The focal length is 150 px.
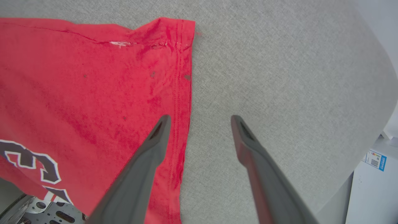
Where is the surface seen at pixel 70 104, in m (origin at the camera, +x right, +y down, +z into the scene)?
(-0.143, -0.006, 0.164)

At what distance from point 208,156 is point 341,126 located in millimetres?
227

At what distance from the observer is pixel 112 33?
0.506 feet

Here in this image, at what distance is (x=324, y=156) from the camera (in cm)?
24.4

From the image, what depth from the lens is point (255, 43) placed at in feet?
0.605

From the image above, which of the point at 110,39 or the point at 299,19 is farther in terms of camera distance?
the point at 299,19

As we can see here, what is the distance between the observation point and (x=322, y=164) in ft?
0.809

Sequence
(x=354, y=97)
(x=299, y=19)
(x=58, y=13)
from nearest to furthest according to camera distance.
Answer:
(x=58, y=13) < (x=299, y=19) < (x=354, y=97)

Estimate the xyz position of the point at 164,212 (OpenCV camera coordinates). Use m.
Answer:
(-0.049, 0.148, 0.213)

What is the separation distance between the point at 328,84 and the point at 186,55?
214 mm

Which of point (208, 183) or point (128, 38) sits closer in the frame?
point (128, 38)

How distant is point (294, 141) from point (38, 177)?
33.9cm

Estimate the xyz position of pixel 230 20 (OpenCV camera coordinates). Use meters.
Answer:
(0.038, -0.105, 0.174)

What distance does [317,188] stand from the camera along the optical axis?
256 mm

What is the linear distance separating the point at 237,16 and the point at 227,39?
0.029 metres

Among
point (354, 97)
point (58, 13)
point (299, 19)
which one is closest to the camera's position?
point (58, 13)

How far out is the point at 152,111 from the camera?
17.8cm

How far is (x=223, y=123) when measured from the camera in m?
0.197

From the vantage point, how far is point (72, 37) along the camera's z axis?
151mm

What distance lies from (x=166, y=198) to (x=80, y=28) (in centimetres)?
22.9

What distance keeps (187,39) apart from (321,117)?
22.8cm

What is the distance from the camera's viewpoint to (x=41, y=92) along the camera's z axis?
156mm

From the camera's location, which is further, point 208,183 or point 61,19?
point 208,183
